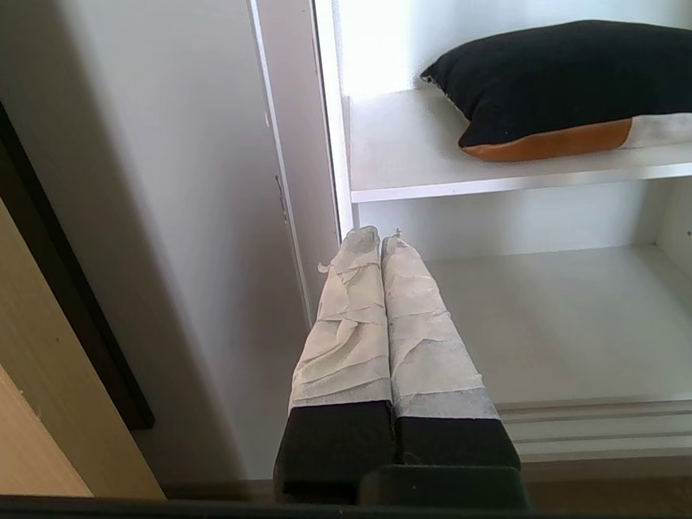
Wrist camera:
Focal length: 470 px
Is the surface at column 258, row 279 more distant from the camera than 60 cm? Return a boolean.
False
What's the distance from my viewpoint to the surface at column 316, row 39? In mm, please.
331 mm.
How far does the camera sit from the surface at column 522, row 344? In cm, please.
95.4 cm.
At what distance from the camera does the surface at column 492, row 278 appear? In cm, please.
108.5 cm.
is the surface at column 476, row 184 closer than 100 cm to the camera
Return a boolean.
True
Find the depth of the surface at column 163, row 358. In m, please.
0.538 m.
